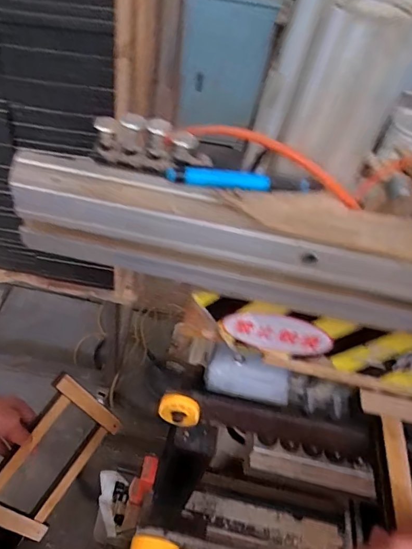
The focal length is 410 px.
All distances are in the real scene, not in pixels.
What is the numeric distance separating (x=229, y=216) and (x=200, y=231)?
0.025 m

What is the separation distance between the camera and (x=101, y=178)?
335mm

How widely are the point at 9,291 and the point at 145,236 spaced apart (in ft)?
5.942

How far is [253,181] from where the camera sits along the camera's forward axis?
1.136 feet

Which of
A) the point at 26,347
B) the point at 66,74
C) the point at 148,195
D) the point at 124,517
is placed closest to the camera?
the point at 148,195

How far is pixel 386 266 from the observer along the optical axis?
1.124 ft

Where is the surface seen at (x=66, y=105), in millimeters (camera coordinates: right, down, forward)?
(-238, -279, 698)

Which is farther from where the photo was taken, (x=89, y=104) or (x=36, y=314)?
(x=36, y=314)

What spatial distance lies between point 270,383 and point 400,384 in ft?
0.463

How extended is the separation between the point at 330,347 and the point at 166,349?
1.394 meters

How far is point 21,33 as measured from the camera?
62.4cm

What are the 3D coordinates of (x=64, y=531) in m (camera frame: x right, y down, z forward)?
(-0.460, 0.839, 1.213)

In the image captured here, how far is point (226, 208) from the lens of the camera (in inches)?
13.28

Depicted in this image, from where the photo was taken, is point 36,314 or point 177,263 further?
point 36,314

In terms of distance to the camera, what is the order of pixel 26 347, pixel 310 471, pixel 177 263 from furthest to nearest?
pixel 26 347
pixel 310 471
pixel 177 263

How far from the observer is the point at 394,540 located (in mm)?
341

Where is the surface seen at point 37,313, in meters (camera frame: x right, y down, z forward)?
(-0.796, 0.192, 1.843)

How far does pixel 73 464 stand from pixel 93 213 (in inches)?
21.96

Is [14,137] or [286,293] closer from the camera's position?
[286,293]

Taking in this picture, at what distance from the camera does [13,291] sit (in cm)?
190.7

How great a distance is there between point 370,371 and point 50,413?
46.9 centimetres

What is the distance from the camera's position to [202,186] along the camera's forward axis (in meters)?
0.341

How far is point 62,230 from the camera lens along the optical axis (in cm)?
36.1
